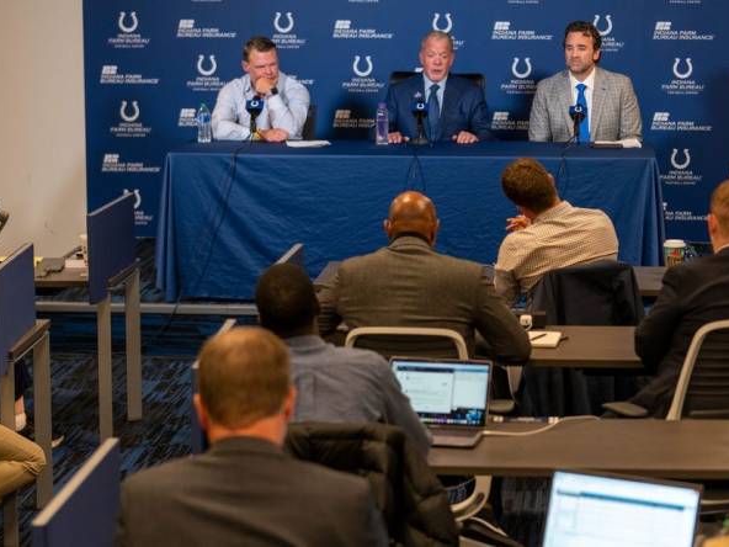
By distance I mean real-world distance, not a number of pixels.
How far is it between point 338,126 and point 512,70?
1317mm

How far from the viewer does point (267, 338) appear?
5346 millimetres

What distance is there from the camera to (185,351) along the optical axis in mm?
16716

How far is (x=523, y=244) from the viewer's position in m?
11.7

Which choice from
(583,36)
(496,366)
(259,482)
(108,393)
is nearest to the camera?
(259,482)

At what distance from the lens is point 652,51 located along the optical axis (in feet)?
67.5

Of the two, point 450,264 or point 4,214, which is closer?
point 450,264

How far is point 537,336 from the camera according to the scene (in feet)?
34.7

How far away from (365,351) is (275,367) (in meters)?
2.08

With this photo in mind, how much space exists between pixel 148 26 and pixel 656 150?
3648 mm

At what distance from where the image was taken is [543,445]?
807 centimetres

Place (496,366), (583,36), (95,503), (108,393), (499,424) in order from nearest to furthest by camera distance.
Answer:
(95,503), (499,424), (496,366), (108,393), (583,36)

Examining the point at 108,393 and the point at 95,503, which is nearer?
the point at 95,503

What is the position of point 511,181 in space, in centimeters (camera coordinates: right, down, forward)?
(57, -36, 1174)

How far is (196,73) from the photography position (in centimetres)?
2119

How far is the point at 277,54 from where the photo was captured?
20.0 m

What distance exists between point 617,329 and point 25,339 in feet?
7.15

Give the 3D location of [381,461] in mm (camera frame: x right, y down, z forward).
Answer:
(36, 405, 6551)

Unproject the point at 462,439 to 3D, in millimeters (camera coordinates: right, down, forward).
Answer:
(263, 444, 8138)

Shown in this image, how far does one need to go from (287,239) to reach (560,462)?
366 inches

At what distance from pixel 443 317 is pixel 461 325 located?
0.26 ft

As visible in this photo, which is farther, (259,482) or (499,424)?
(499,424)

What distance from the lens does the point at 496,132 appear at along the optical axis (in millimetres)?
21069
